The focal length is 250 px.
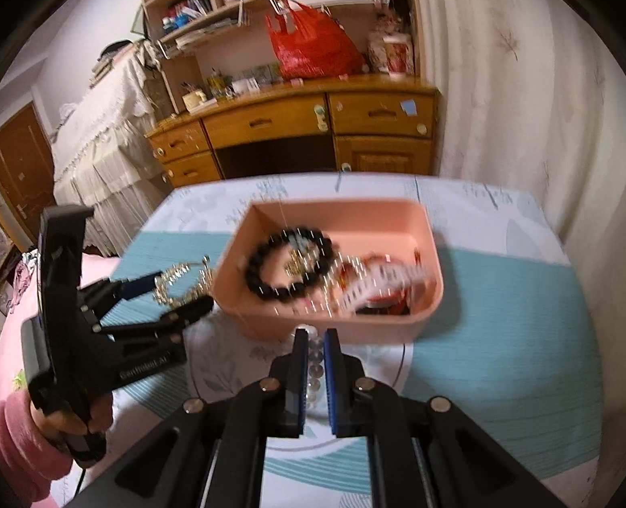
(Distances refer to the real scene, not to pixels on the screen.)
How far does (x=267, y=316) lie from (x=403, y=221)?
16.3 centimetres

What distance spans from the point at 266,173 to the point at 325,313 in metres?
1.064

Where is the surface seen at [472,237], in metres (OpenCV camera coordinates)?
(0.178, -0.021, 0.233)

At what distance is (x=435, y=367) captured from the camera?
15.6 centimetres

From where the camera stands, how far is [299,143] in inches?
35.43

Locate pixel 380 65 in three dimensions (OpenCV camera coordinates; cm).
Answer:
(28.8, -83.1, 81.3)

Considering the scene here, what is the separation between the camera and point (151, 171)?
1015mm

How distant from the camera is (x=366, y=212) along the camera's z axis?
0.786 ft

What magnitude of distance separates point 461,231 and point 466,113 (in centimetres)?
42.7

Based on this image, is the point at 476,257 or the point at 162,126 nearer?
the point at 476,257

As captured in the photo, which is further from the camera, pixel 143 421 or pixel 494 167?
pixel 494 167

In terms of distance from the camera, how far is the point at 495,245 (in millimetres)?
220

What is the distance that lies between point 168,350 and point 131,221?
1.481 m

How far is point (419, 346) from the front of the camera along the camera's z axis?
6.69 inches

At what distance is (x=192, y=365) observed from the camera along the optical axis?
18.8 cm

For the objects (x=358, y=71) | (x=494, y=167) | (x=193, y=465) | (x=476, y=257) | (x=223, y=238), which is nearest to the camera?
(x=193, y=465)

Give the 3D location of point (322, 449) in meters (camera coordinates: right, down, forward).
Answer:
(0.006, 0.134, 0.130)

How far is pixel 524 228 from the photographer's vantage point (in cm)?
22.8

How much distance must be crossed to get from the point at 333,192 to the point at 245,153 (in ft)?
2.848

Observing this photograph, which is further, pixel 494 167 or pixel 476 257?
pixel 494 167

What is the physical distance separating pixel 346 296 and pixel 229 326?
117mm

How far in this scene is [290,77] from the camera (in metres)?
0.811

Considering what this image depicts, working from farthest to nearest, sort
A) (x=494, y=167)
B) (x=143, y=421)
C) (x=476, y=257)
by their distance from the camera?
(x=494, y=167) > (x=476, y=257) > (x=143, y=421)
